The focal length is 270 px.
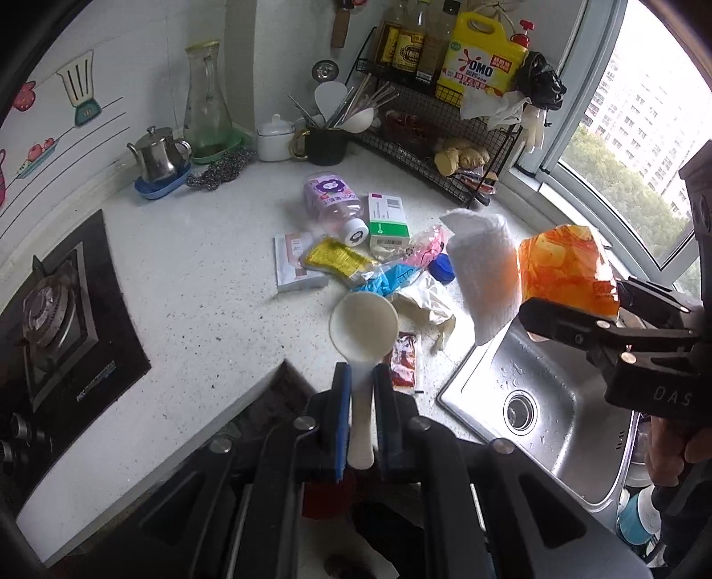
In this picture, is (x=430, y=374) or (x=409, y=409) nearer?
(x=409, y=409)

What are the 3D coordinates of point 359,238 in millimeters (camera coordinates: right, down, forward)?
(-1, -82, 367)

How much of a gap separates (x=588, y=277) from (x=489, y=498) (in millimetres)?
113

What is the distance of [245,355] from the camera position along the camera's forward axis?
0.912 feet

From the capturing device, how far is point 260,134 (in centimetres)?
42.3

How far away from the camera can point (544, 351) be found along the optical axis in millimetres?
543

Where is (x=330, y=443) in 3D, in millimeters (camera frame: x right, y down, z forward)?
(-9, 42, 71)

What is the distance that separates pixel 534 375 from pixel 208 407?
0.648m

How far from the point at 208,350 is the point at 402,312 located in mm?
239

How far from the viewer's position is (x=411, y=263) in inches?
13.09

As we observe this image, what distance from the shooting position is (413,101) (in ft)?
1.656

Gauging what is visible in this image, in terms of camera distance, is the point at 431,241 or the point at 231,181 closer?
the point at 431,241

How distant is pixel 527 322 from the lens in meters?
0.120

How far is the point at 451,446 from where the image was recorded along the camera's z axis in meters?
0.064

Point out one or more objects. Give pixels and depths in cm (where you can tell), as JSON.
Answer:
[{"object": "pink bottle", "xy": [332, 203], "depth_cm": 35.5}, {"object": "white plastic spoon", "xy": [364, 323], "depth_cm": 12.1}, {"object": "gas hob", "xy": [58, 312]}, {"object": "steel sink", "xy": [548, 401], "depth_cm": 50.3}, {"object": "sauce sachet", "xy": [405, 363], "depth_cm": 30.3}, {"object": "yellow packet", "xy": [336, 258], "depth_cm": 35.8}]

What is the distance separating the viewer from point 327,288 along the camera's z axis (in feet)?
1.122

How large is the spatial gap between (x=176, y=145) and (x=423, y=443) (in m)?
0.566

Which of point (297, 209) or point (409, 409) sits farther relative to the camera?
point (297, 209)
